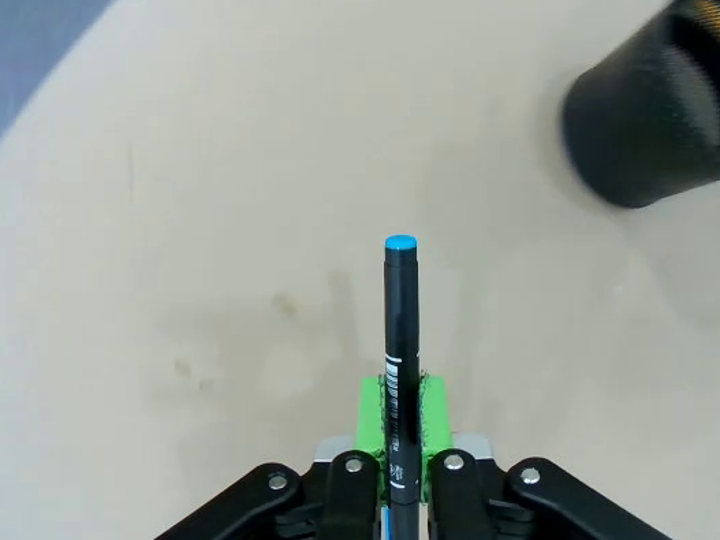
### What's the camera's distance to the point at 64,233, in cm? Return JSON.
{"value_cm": 22.8}

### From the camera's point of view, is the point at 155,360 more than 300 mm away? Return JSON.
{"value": false}

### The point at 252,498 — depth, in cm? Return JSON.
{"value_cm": 9.5}

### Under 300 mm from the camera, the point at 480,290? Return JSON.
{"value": true}

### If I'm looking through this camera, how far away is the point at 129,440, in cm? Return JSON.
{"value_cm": 22.5}

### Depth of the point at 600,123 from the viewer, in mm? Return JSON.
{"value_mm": 193}

